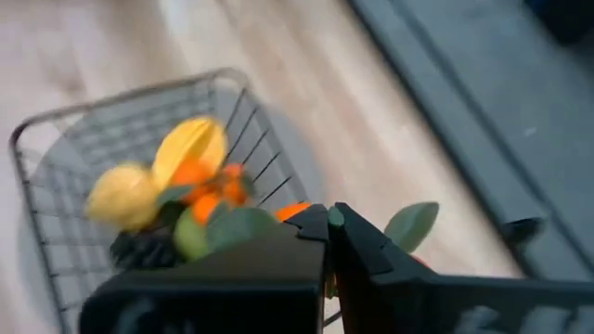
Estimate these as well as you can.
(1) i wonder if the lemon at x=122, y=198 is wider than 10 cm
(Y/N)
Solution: N
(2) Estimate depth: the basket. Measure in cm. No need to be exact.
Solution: 39
